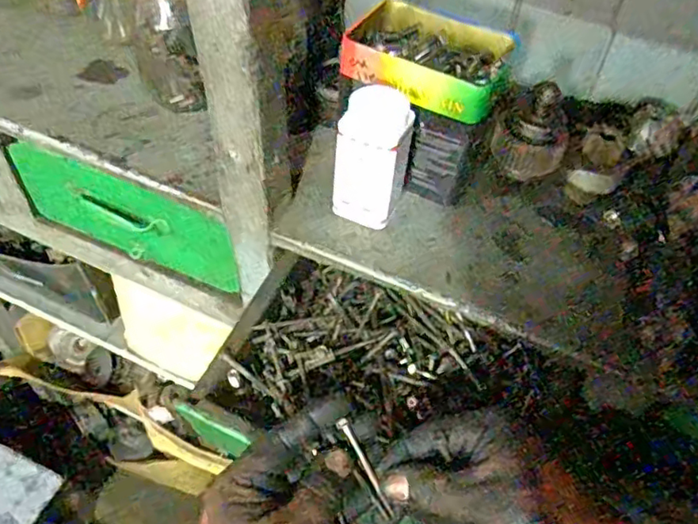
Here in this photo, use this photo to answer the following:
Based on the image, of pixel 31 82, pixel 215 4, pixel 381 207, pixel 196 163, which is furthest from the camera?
pixel 31 82

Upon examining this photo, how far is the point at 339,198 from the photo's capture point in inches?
19.58

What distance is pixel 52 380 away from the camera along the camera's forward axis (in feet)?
3.851

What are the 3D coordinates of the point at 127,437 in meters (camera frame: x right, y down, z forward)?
(-0.448, 0.356, 1.225)

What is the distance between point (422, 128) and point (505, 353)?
0.628 ft

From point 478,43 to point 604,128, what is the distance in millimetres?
128

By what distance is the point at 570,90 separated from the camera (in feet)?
1.879

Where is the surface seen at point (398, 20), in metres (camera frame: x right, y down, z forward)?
(0.043, -0.208, 0.520)

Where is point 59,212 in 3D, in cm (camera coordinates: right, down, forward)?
(-30.4, -5.1, 64.3)

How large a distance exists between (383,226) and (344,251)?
0.134 ft

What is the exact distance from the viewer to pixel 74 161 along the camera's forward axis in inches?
22.16

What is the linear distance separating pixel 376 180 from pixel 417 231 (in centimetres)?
6.1

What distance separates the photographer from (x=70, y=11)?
669mm

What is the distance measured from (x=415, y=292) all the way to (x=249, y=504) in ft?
0.678

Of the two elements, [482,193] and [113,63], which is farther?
[113,63]

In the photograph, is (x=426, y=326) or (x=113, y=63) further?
(x=113, y=63)

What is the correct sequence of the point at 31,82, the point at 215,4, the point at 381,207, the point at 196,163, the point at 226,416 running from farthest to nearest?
the point at 31,82 > the point at 196,163 > the point at 381,207 > the point at 226,416 > the point at 215,4

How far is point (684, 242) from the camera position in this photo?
467 millimetres

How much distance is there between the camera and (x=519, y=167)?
0.516m

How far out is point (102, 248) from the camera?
25.80 inches

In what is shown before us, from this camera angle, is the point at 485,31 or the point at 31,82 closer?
the point at 485,31

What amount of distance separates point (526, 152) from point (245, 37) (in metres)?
0.263

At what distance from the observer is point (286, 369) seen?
0.484m
